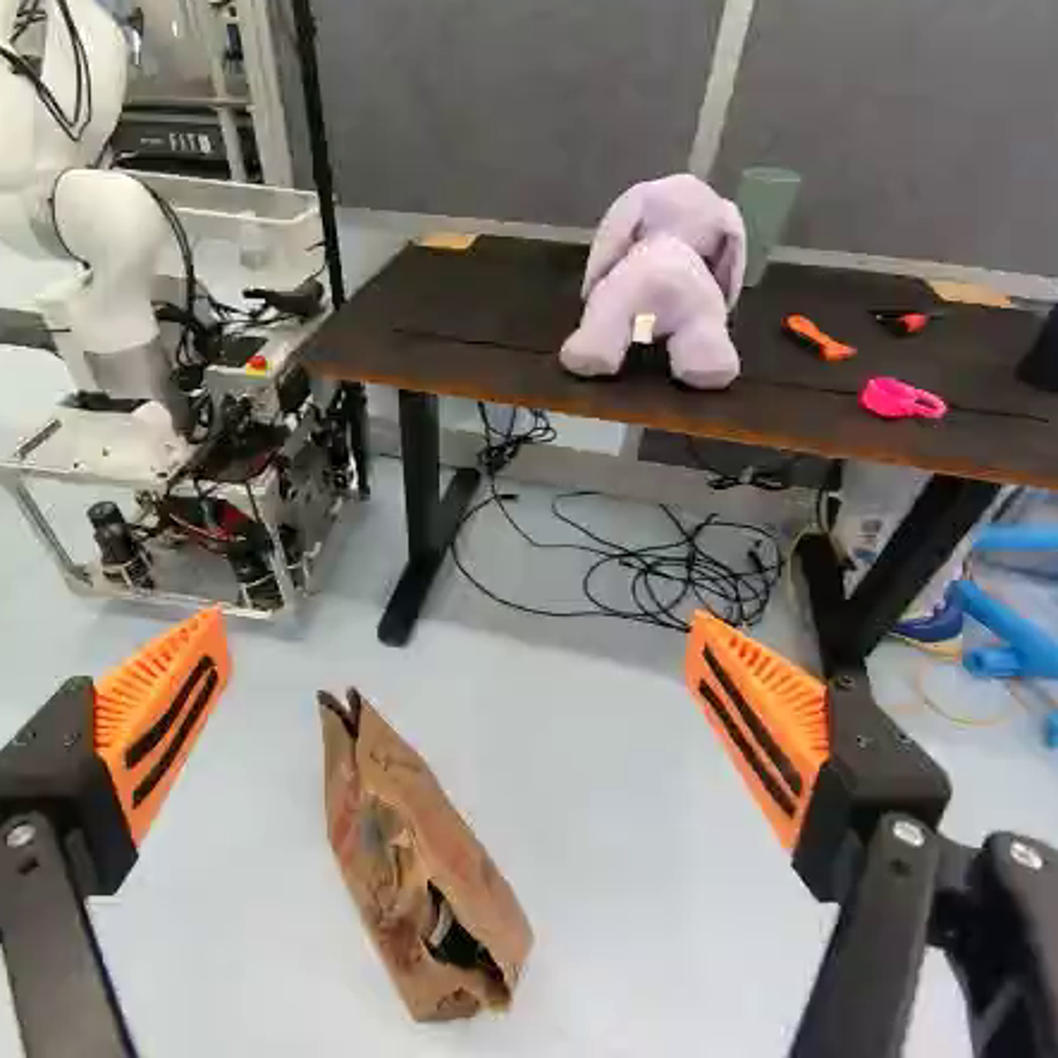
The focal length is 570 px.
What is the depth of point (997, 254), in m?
1.031
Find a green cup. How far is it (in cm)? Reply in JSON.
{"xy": [770, 225], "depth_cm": 93.6}
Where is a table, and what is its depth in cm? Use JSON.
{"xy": [464, 323], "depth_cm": 86.1}
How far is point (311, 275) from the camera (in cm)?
109.3
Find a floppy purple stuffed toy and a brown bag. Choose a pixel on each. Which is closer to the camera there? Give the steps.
Floppy purple stuffed toy: at (660, 290), depth ≈ 66.5 cm
Brown bag: at (423, 889), depth ≈ 59.9 cm
Depths: 59.9 < 66.5
Answer: brown bag
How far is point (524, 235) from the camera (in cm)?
120.4
